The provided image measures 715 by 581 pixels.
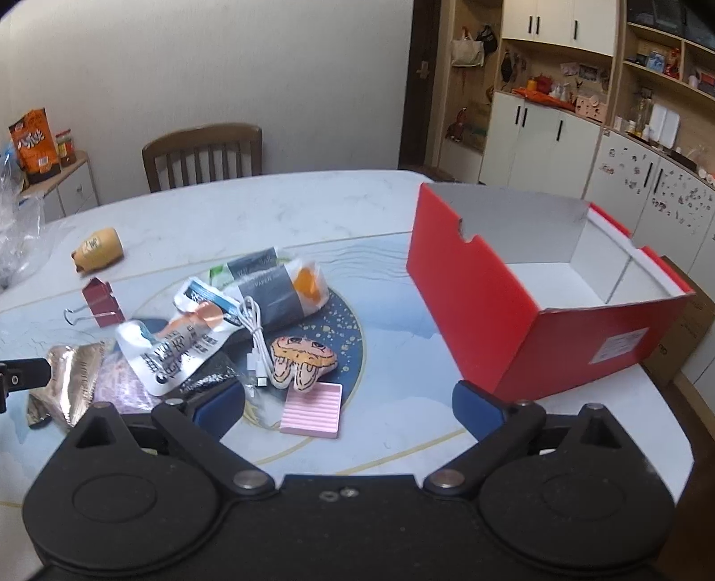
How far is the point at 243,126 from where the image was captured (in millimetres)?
1020

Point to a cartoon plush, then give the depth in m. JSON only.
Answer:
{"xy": [302, 362], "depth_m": 0.243}

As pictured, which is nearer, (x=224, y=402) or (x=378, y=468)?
(x=224, y=402)

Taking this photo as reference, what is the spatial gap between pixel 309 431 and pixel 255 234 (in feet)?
1.007

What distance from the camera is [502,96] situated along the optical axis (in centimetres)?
195.1

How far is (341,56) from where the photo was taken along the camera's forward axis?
1.004 meters

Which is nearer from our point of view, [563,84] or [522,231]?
[522,231]

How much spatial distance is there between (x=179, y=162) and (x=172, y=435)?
1.284 metres

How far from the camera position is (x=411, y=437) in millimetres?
228

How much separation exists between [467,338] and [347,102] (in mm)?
1209

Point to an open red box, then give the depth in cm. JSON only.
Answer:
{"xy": [527, 304], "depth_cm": 18.1}

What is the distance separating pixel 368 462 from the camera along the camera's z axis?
21.1 cm

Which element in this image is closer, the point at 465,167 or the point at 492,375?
the point at 492,375

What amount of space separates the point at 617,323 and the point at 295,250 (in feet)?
1.187

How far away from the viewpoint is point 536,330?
0.592ft

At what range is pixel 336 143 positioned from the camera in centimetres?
123.6

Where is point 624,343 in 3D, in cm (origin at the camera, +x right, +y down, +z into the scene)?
(24.7, 3.4, 22.5)

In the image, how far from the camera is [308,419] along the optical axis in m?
0.232

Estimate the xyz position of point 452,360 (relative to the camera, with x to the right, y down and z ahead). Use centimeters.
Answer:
(9.1, 4.9, 28.7)
